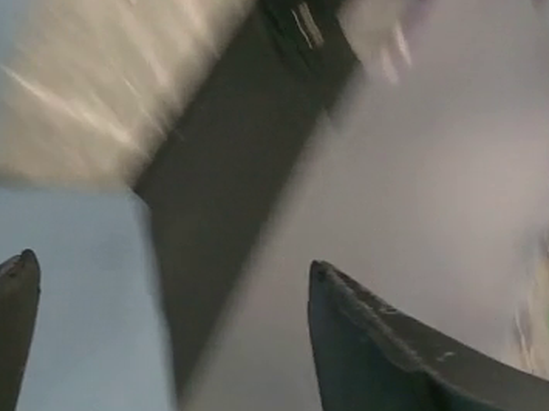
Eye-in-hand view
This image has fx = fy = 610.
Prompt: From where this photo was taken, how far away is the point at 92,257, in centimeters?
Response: about 35.1 cm

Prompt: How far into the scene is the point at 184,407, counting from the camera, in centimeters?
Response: about 40.0 cm

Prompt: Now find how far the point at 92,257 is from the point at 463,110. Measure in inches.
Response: about 17.1 in

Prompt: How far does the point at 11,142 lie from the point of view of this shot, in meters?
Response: about 0.316 m

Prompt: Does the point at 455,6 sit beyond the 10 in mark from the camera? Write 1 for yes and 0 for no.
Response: 1

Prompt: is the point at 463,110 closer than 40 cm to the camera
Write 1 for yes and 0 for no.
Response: 0

